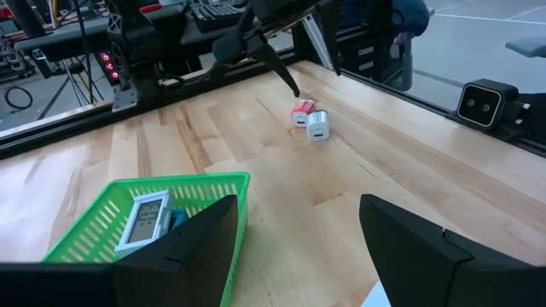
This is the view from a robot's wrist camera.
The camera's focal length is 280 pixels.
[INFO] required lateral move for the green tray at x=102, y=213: Left.
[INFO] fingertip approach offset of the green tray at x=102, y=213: 13 centimetres.
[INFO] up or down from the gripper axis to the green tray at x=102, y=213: Down.
